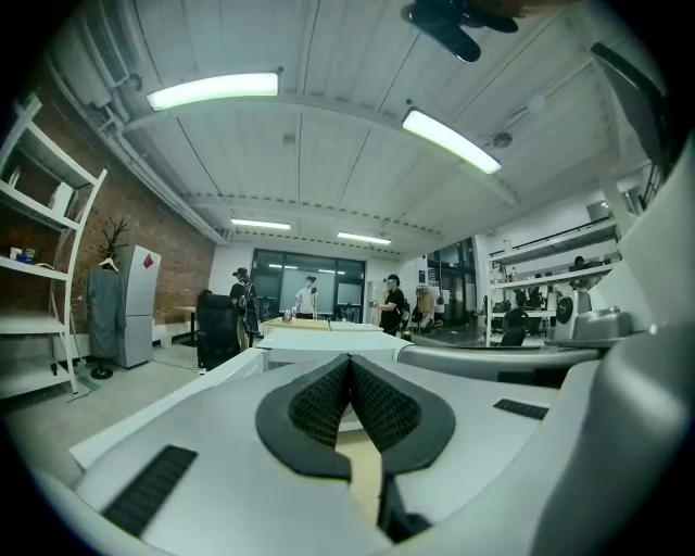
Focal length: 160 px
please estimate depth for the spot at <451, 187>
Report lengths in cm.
208.2 centimetres
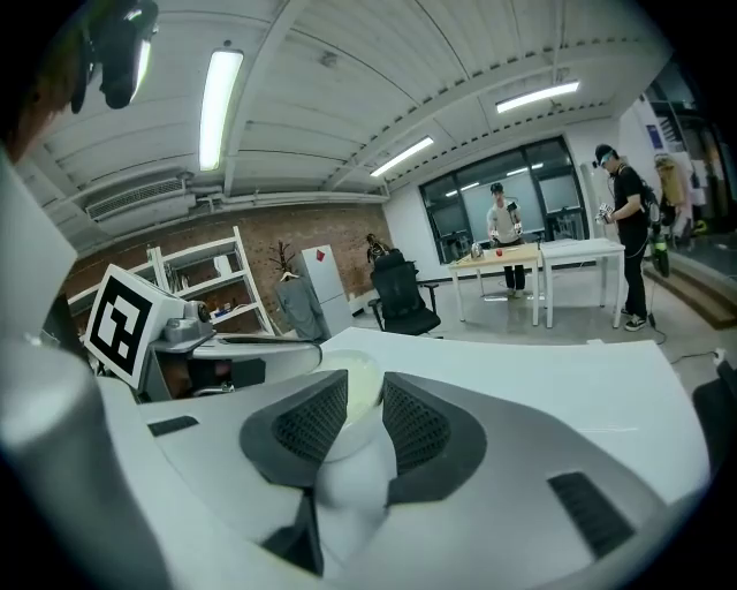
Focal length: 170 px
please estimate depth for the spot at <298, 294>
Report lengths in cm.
239.3 centimetres
